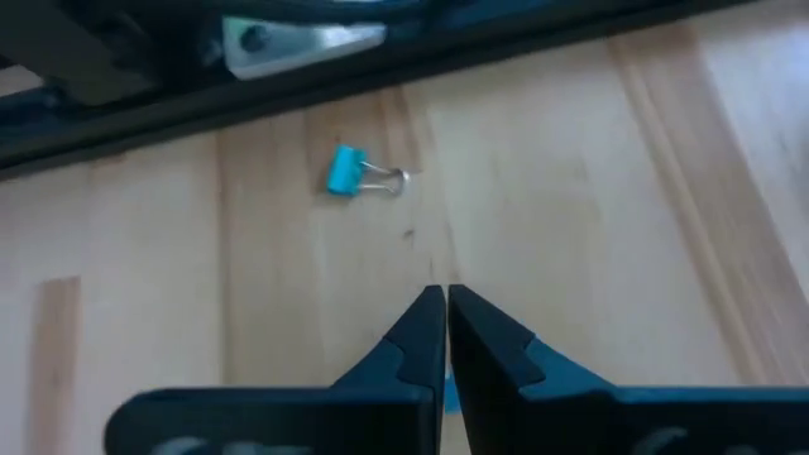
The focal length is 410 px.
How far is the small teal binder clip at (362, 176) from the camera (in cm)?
13.7
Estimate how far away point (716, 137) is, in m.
0.12
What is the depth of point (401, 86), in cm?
14.5
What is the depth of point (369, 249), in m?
0.13
